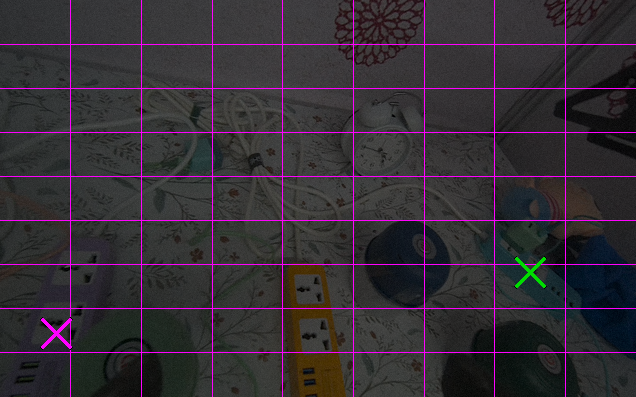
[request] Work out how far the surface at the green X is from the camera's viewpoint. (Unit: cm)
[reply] The estimated depth of the surface at the green X from the camera is 49.4 cm.
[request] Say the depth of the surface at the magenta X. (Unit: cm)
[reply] Relative to the camera, the surface at the magenta X sits at a depth of 25.4 cm.
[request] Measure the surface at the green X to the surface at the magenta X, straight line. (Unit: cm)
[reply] The estimated distance from the surface at the magenta X to the surface at the green X is 61.2 cm.
